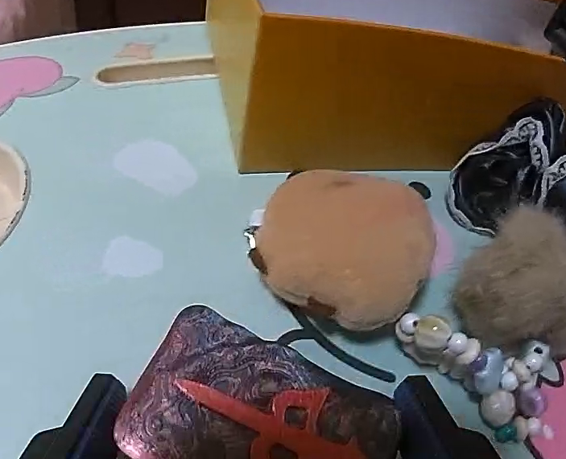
Measured in 3D, the distance from the surface at x=30, y=317 to the surface at x=132, y=428 is 0.064 metres.
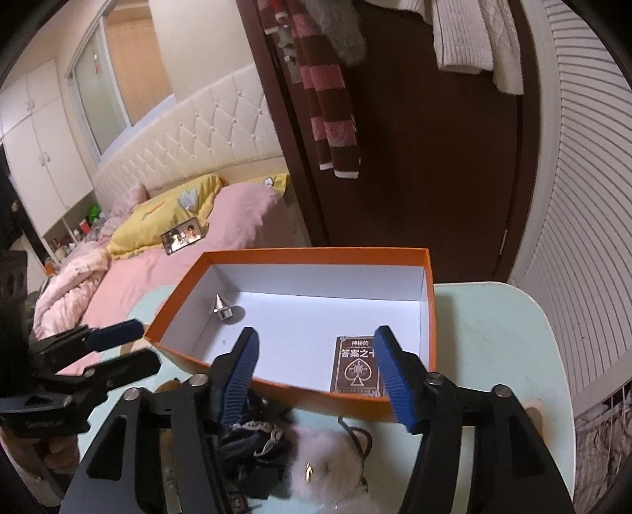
Measured in 3D, the distance from the surface at x=454, y=414 to the surface at x=407, y=97 is 0.677 metres.
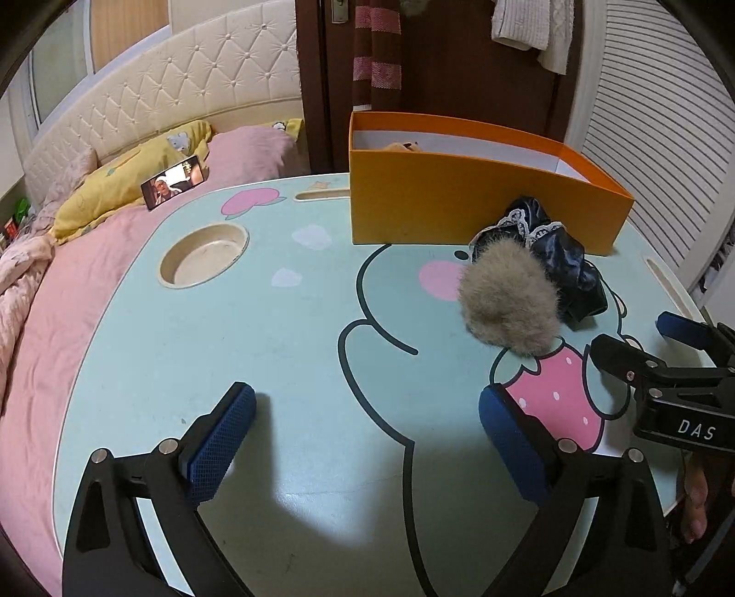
Measured in 3D, the distance from the surface at x=296, y=105 to the surface at x=237, y=288 is 0.733 metres.
